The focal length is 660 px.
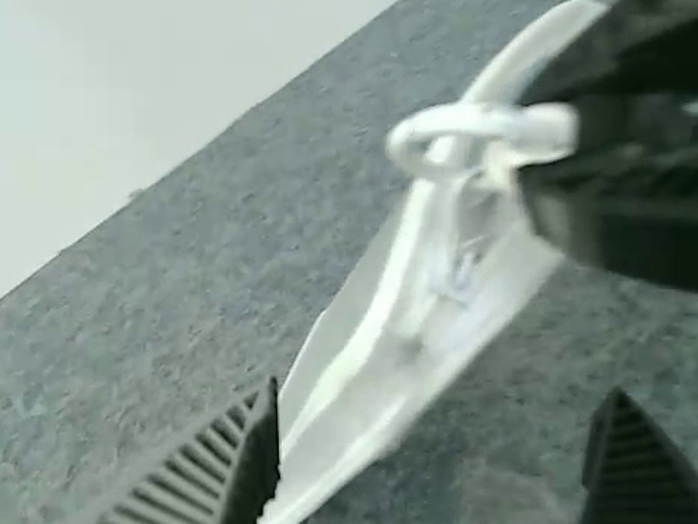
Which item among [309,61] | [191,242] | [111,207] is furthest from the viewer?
[309,61]

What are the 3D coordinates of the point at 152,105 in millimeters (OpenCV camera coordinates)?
(-151, -120, 515)

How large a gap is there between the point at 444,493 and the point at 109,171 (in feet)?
1.186

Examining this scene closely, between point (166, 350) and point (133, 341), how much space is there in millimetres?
27

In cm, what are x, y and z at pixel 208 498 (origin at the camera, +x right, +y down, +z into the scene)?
(-1.9, 3.2, 9.0)

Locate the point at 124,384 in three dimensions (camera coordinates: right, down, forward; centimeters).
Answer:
(-12.8, 7.0, 37.7)

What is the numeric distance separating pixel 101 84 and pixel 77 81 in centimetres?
1.7

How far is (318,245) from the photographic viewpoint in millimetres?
405

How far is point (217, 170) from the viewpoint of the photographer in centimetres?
50.0

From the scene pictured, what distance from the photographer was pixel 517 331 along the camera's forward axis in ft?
1.046

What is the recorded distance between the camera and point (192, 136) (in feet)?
1.798

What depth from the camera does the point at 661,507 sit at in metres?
0.087

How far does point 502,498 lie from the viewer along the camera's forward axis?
26.5 cm

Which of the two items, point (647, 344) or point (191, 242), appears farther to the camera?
point (191, 242)

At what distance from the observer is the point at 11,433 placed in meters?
0.377

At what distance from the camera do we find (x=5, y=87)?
0.438 metres

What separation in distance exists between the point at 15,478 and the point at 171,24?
333 millimetres

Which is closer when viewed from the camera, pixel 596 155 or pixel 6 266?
pixel 596 155

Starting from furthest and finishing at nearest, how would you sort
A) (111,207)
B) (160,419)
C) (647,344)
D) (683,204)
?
(111,207) → (160,419) → (647,344) → (683,204)

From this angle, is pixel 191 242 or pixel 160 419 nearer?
pixel 160 419

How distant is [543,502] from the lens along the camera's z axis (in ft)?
0.851

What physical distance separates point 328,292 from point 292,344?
0.038 m

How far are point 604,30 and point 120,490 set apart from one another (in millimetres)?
91
